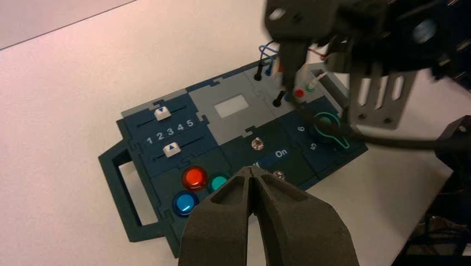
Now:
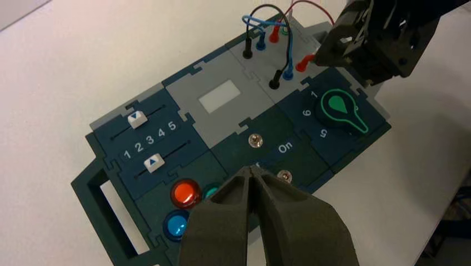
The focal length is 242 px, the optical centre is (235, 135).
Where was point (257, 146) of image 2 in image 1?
[258, 149]
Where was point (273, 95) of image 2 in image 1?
[275, 111]
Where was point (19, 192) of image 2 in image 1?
[38, 166]
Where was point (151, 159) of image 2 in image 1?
[170, 145]
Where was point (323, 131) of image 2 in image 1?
[313, 144]
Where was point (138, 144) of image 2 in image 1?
[160, 133]
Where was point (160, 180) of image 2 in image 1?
[174, 165]
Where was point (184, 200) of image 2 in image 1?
[193, 183]
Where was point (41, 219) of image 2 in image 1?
[54, 193]
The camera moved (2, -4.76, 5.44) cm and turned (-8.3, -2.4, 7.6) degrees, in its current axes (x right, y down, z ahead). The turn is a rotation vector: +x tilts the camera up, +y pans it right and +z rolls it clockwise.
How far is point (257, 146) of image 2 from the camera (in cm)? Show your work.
In image 1: (258, 149)
Lens distortion: small
Corrected for the turn = (258, 149) rotated by (8.3, 2.4, -7.6) degrees = (268, 110)
Parallax in y = 110 - 146 = -36 px
Pixels from centre = 110 - 135 = -25 px
Depth = (focal length * move down - pixels from centre * move ahead) / parallax = (242 * (-4.76) - (-25) * 5.44) / (-36) = (-1151.92 - (-136)) / (-36) = -1015.92 / (-36) = 28.2 cm
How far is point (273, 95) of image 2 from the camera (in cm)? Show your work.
In image 1: (275, 111)
Lens distortion: small
Corrected for the turn = (275, 111) rotated by (8.3, 2.4, -7.6) degrees = (281, 69)
Parallax in y = 69 - 95 = -26 px
Pixels from centre = 69 - 135 = -66 px
Depth = (focal length * move down - pixels from centre * move ahead) / parallax = (242 * (-4.76) - (-66) * 5.44) / (-26) = (-1151.92 - (-359.04)) / (-26) = -792.88 / (-26) = 30.5 cm
